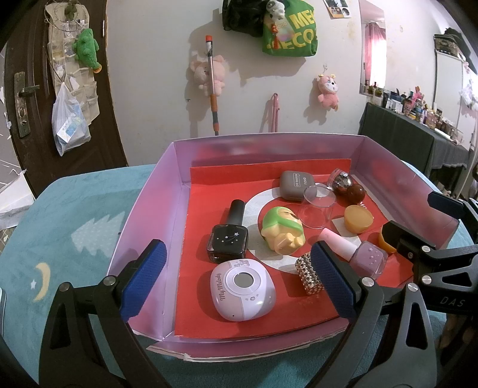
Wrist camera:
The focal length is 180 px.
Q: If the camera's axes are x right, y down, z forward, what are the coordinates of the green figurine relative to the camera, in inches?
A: (1.5, 1.3, 6.0)
